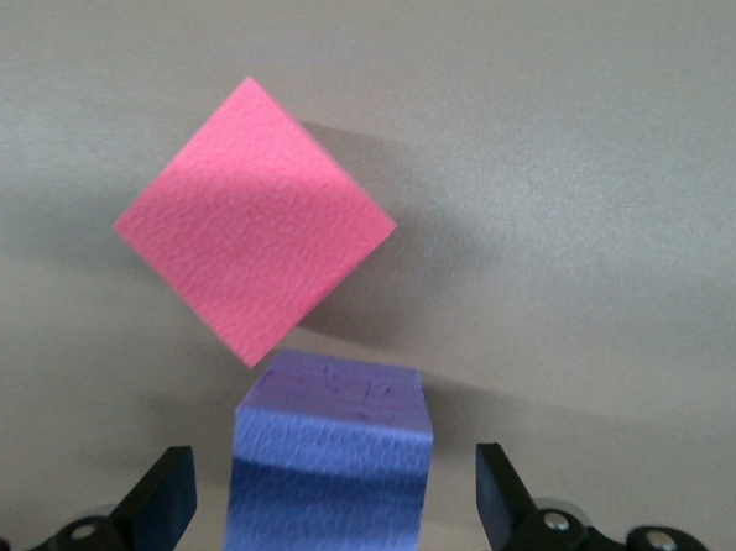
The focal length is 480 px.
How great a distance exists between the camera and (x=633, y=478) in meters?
0.197

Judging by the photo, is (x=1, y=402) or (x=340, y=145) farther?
(x=1, y=402)

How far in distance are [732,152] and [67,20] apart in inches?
10.49

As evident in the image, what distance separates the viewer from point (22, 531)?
21.7cm

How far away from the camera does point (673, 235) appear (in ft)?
0.610

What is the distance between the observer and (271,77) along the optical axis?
0.189 m

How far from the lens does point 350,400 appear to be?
0.502 feet

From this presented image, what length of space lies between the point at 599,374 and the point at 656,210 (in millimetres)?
69

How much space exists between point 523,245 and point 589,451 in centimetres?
9.1

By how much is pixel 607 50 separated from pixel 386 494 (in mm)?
177

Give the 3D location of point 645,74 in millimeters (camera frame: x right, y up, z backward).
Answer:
(105, 76, -180)

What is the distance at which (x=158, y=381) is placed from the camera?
0.674 feet

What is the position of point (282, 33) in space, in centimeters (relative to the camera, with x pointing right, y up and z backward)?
(-3.3, 9.5, -18.7)

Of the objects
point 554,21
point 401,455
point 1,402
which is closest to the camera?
point 401,455

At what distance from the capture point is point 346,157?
19.1 cm

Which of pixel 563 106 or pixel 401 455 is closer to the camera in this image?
pixel 401 455

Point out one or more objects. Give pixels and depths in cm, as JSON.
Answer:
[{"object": "red block", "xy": [252, 221], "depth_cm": 13.6}]

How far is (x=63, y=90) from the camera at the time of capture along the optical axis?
0.638 ft
